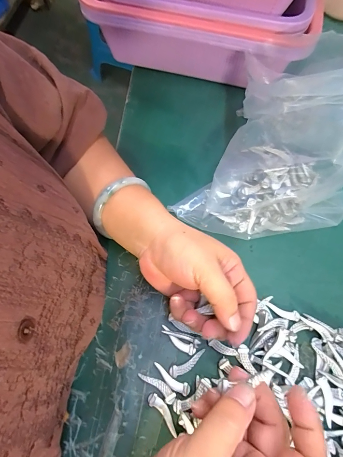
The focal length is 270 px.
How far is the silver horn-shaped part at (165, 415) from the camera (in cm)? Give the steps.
Endpoints: (148, 397), (177, 435)
Actual size ≈ 4.2 cm
Size in the image = √((177 - 148)² + (435 - 397)²) = 48 px
Distance = focal length × actual size / size in the image = 270 × 4.2 / 48 = 23.6 cm
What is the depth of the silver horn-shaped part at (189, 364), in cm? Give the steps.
Endpoints: (168, 370), (204, 351)
Actual size ≈ 3.9 cm
Size in the image = √((204 - 168)² + (370 - 351)²) = 41 px
Distance = focal length × actual size / size in the image = 270 × 3.9 / 41 = 25.7 cm
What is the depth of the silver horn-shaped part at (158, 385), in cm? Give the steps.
Endpoints: (139, 373), (172, 404)
Actual size ≈ 4.1 cm
Size in the image = √((172 - 139)² + (404 - 373)²) = 45 px
Distance = focal length × actual size / size in the image = 270 × 4.1 / 45 = 24.6 cm
